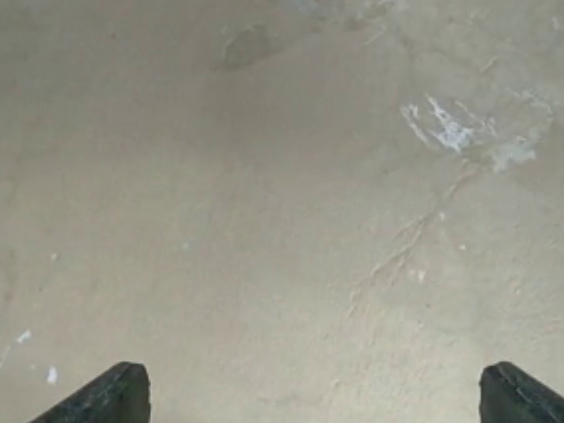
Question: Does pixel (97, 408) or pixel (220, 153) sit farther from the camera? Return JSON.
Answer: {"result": "pixel (220, 153)"}

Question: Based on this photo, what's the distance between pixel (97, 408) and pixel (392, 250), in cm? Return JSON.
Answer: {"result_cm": 15.0}

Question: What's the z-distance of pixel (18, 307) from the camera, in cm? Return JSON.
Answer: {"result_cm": 32.5}

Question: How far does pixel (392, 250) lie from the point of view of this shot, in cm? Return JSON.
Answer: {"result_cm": 25.1}

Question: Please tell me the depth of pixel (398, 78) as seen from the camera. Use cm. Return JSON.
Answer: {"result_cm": 25.7}

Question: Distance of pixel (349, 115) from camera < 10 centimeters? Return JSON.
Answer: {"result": false}

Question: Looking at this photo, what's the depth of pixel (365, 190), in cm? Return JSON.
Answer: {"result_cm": 25.8}

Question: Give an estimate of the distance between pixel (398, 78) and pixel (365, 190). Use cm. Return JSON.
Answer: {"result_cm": 3.8}

